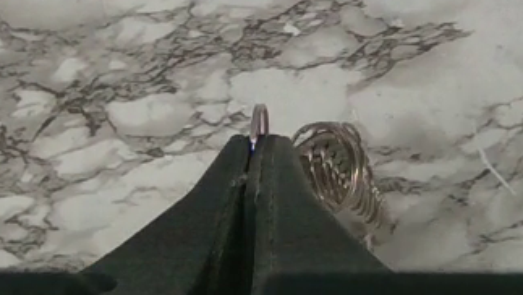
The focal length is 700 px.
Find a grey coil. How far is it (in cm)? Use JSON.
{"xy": [340, 175], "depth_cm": 31.4}
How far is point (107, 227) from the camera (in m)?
0.304
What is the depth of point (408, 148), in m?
0.329
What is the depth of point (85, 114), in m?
0.332
